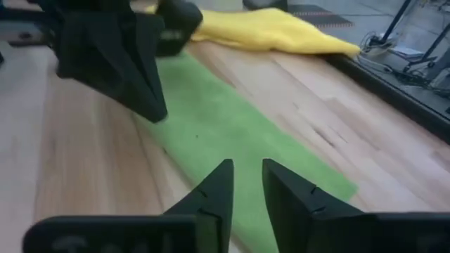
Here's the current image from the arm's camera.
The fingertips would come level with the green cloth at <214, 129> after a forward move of 12 centimetres.
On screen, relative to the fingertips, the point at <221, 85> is higher.
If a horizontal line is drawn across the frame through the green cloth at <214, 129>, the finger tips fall below it.
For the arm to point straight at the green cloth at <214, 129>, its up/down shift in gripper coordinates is 3 centimetres down.
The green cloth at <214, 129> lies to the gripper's left.
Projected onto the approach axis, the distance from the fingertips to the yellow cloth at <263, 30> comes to 33 centimetres.
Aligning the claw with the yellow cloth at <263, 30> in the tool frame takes 5 centimetres to the right and 8 centimetres up.
